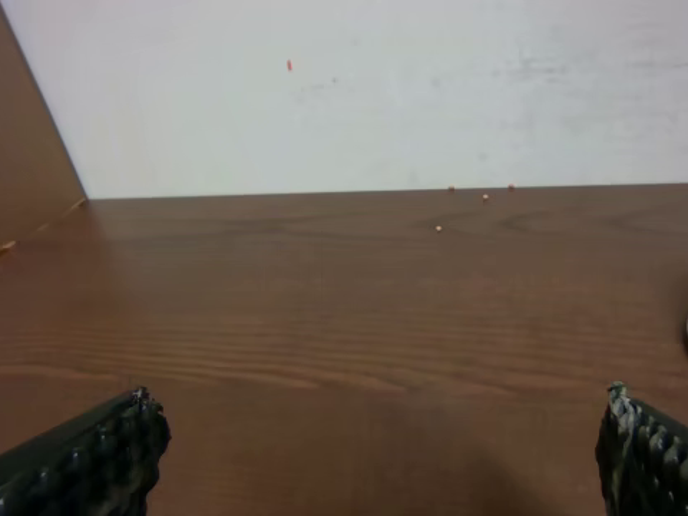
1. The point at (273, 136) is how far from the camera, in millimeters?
Around 604 millimetres
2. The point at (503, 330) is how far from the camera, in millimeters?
Around 352 millimetres
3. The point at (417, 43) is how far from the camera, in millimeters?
Around 513 millimetres
